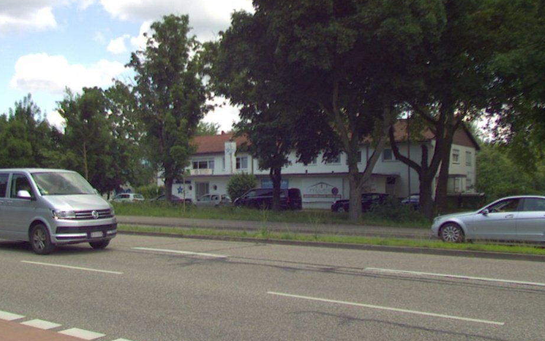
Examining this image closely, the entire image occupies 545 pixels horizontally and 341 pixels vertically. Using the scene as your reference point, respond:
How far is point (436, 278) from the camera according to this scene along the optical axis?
385 inches

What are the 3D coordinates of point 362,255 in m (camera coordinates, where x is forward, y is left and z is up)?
(13.07, -1.91, -1.78)

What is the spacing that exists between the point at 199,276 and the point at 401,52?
1690 centimetres

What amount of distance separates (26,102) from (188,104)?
2275 cm

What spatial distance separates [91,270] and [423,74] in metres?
18.3

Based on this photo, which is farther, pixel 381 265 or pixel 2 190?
pixel 2 190

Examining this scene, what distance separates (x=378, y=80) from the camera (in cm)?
2492

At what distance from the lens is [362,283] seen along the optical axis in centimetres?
928

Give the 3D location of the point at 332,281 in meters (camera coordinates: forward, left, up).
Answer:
(9.39, -0.90, -1.67)

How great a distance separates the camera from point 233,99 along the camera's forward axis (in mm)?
34889

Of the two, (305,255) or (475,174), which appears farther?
(475,174)

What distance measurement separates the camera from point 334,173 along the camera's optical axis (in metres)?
61.0

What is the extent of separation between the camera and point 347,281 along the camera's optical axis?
9371mm

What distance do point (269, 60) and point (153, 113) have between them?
808 inches

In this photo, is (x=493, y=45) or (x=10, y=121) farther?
(x=10, y=121)

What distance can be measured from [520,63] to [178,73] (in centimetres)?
3090

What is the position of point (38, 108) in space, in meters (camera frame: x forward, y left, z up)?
(56.59, 23.34, 6.01)

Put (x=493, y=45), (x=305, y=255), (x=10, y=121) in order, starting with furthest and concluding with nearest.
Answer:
1. (x=10, y=121)
2. (x=493, y=45)
3. (x=305, y=255)

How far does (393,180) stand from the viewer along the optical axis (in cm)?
5763

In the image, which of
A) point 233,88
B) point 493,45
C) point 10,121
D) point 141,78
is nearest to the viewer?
point 493,45

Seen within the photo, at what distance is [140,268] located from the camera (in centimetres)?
1068

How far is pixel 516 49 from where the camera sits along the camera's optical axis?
24773 millimetres

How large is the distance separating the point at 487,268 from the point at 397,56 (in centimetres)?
1446
